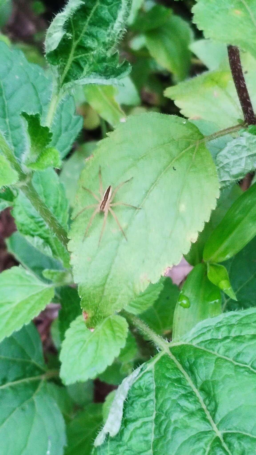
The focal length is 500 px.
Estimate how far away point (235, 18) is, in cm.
14.8
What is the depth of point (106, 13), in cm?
15.8
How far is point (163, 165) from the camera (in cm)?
16.8
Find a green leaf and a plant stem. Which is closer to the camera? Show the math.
Green leaf: at (145, 222), depth ≈ 16.3 cm
Plant stem: at (145, 330), depth ≈ 20.1 cm
Comparison: 16.3 < 20.1
Closer: green leaf
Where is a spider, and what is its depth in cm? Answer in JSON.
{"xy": [105, 206], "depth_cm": 16.6}
